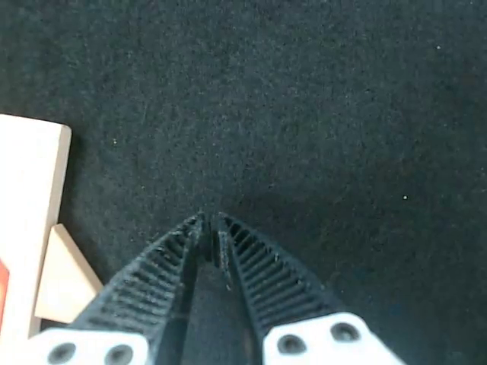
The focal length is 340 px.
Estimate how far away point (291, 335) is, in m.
0.077
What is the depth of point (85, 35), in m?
0.139
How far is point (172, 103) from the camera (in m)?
0.139
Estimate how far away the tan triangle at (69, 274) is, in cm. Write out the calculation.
Actual size ≈ 2.1 cm
Edges: (42, 269), (99, 280)
Size in the image = √((99 - 42)² + (280 - 269)²) = 58 px
Distance from the camera = focal length × actual size / size in the image = 340 × 2.1 / 58 = 12.3 cm
